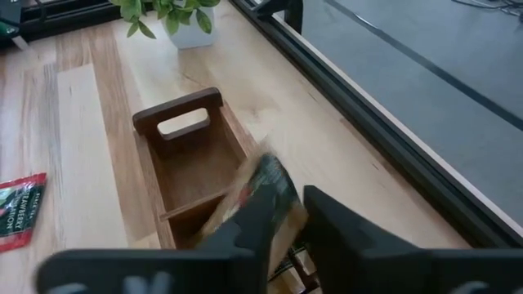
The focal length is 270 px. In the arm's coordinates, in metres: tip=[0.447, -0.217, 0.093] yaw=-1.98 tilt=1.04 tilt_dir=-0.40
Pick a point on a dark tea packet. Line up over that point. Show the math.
Dark tea packet: pixel (22, 190)
Going straight down, the gripper lands at: (278, 265)
Gap right in the picture ≈ -0.222 m
Gap up in the picture ≈ 0.062 m
Picture right, in the arm's axes = (cos(yaw), sin(yaw)) = (cos(-1.98), sin(-1.98)) = (-0.398, -0.917)
Picture up, in the arm's axes = (-sin(yaw), cos(yaw)) = (0.917, -0.398)
Move = gap right * picture right + gap up * picture up = -0.222 * (-0.398, -0.917) + 0.062 * (0.917, -0.398) = (0.145, 0.179) m
Target = tip + move = (0.447, -0.217) + (0.145, 0.179) = (0.592, -0.038) m
Distance to move = sqrt(0.145^2 + 0.179^2) = 0.230 m
Lined up to begin with (within 0.02 m)? 0.230 >= 0.02, so no
